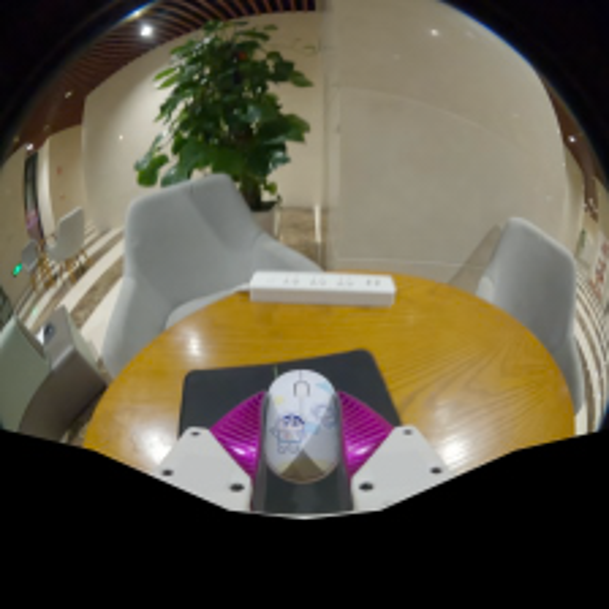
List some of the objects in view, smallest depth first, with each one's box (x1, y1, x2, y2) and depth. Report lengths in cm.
- black mouse pad: [179, 351, 400, 435]; 24.9 cm
- white power strip: [250, 272, 397, 307]; 37.4 cm
- gray chair: [103, 174, 321, 375]; 83.4 cm

